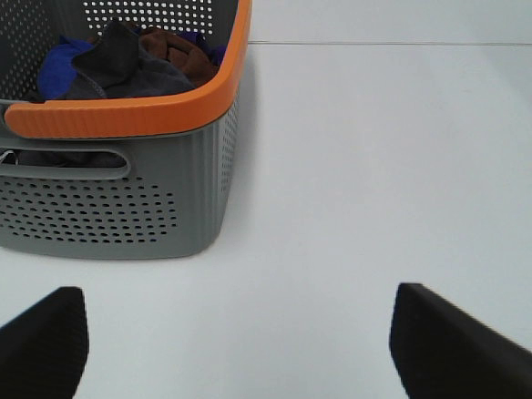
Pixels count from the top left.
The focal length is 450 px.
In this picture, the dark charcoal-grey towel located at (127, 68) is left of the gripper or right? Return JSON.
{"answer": "left"}
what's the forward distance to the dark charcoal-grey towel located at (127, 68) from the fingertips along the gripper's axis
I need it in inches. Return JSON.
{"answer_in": 15.3}
